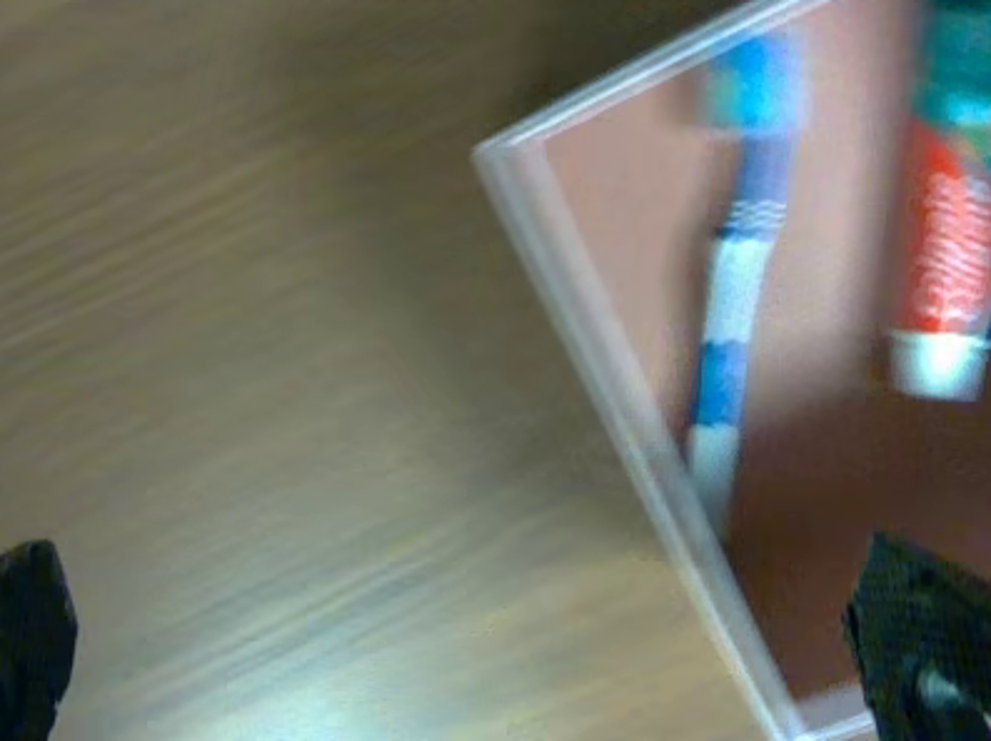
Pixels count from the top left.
To centre the toothbrush located at (740, 318), which direction would be counterproductive to pan, left or right?
left
If the arm on the image's right takes whichever of the two is further right, which does it take, the toothbrush located at (740, 318) or the toothpaste located at (954, 193)?
the toothpaste
A hand reaching in from which edge of the photo is less likely to knock the toothpaste located at (954, 193), right or left?
left
If the photo were flipped upside down, which of the toothbrush located at (740, 318) or the toothpaste located at (954, 193) would end up nearer the top edge?
the toothbrush
With y measured upward from the image's bottom edge, is the y of the toothpaste located at (954, 193) greater than the y of the toothbrush located at (740, 318)?
yes
